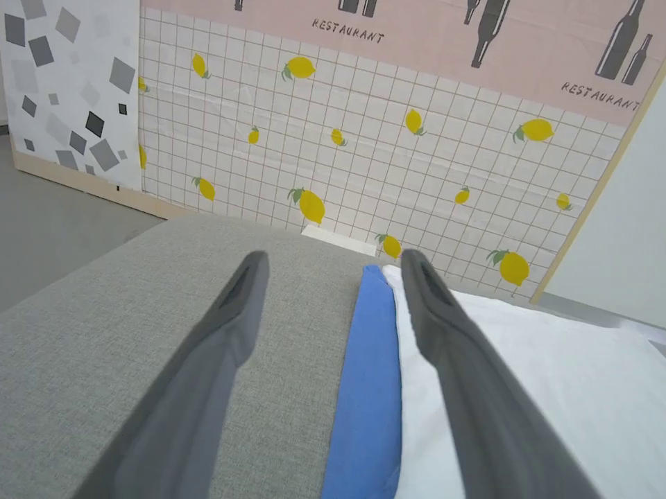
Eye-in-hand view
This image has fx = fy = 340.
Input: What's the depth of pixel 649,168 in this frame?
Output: 0.935 metres
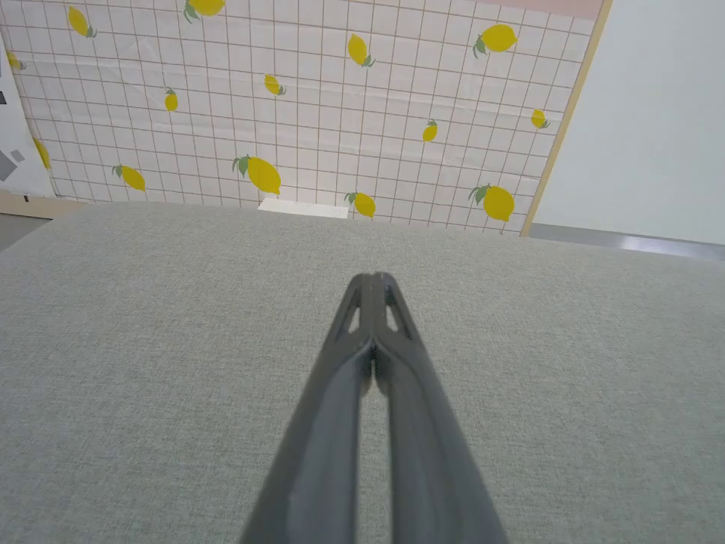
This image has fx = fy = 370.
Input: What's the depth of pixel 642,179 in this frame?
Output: 1.066 metres
